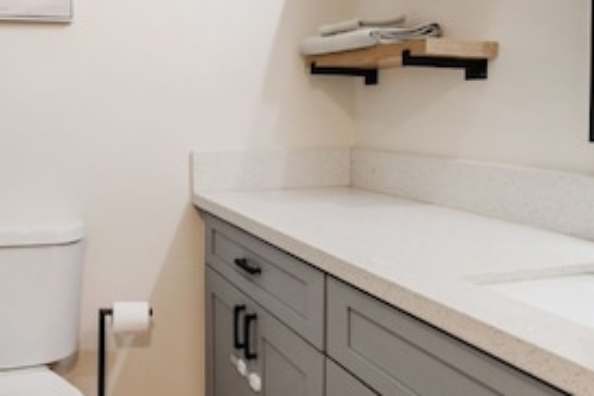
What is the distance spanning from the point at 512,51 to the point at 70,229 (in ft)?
4.12

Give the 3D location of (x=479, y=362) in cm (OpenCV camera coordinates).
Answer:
(23, 21, 91)

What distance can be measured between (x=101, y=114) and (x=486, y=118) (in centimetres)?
109

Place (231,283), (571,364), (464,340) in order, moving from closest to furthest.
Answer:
(571,364)
(464,340)
(231,283)

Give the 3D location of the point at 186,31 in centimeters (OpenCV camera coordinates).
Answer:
(-36, -54, 183)

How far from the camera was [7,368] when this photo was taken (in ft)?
5.30

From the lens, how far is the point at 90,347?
74.3 inches

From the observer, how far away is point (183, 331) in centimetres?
202

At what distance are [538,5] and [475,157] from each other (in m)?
0.42

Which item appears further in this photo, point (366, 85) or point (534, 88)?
point (366, 85)

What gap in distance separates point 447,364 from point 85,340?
4.18ft

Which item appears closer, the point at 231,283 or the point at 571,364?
the point at 571,364

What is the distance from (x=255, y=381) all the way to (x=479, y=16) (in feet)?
3.66

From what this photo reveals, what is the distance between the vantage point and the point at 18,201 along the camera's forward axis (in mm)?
1688

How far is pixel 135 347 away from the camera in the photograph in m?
1.96

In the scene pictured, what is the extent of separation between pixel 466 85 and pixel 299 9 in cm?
64

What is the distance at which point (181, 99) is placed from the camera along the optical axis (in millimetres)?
1857

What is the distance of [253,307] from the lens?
1.62m

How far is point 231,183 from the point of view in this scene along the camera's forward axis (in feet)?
6.44

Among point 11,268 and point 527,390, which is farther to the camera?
point 11,268

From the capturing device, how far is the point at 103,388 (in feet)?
6.07

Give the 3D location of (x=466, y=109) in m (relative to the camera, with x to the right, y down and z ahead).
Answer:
(0.44, -0.25, 1.69)

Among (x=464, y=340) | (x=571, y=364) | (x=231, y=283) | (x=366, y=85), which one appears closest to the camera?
(x=571, y=364)
